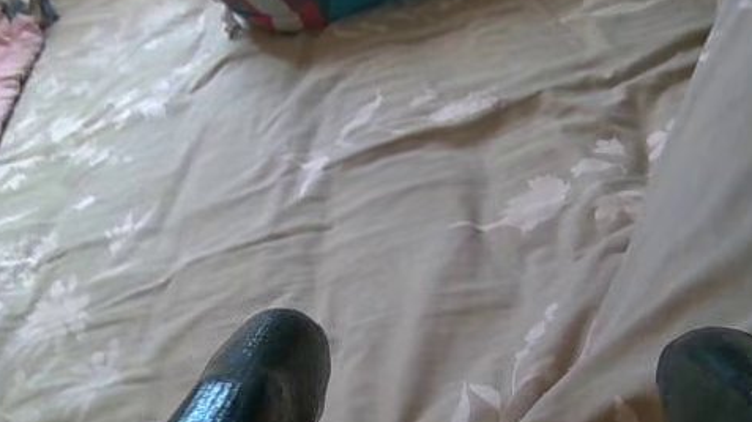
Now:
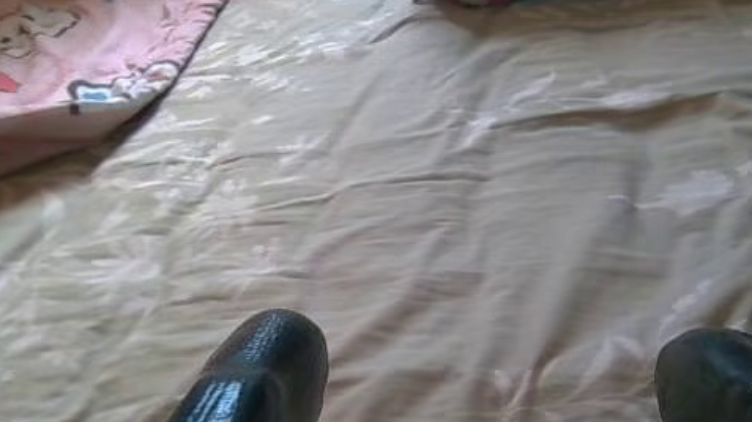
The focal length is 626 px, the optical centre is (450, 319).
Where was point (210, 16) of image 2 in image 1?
[14, 90]
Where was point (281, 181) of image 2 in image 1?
[113, 272]
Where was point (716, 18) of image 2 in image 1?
[532, 7]
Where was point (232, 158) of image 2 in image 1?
[58, 254]
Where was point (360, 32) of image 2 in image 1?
[178, 81]
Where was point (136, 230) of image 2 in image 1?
out of view
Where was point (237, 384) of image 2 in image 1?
on the gripper
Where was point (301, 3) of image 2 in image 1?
[113, 58]
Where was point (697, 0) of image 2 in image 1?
out of view
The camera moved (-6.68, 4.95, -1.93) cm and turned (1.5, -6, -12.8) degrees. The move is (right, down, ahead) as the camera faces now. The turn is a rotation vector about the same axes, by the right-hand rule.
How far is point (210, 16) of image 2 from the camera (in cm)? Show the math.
Same point in image 1: (14, 90)
Lens distortion: too large to triangulate
Depth by eye ≈ 93.0 cm
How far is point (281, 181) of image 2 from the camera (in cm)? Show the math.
Same point in image 1: (113, 272)
Lens distortion: small
Corrected for the turn = (113, 272) rotated by (-1.5, 6, 12.8) degrees = (209, 227)
Shift in x = 209 - 281 = -72 px
Pixels from centre = 209 - 450 = -241 px
Depth = (focal length · move right - pixels from centre · move ahead) / shift = (626 · (-6.68) - (-241) · (-1.93)) / (-72) = (-4181.68 - 465.13) / (-72) = -4646.81 / (-72) = 64.5 cm
